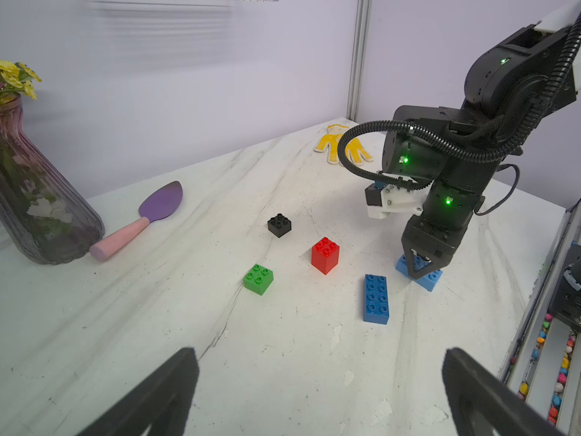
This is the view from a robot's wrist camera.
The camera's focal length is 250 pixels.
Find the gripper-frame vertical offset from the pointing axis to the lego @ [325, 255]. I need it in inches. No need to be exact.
Down 5 inches.
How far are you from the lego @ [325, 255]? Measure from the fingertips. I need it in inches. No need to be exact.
12 inches.
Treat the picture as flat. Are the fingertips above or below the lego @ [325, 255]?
Below.
